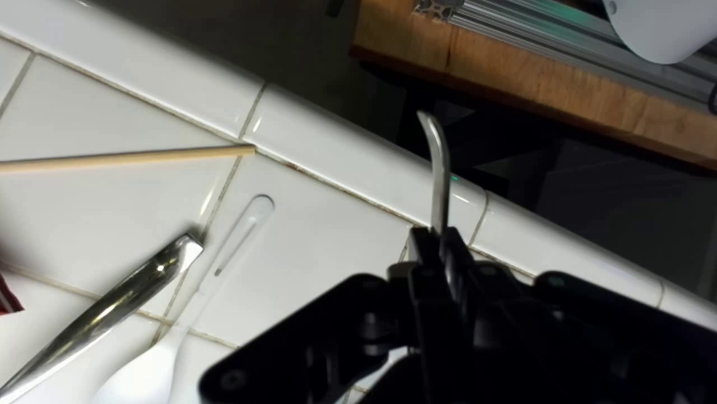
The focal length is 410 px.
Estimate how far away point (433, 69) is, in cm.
39.7
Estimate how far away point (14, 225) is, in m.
0.206
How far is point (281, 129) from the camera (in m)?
0.234
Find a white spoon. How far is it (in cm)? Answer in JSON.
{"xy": [140, 383], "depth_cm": 21.4}
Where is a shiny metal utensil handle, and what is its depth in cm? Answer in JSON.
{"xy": [172, 260], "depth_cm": 22.0}
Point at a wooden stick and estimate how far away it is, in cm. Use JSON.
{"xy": [60, 163], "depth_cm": 21.1}
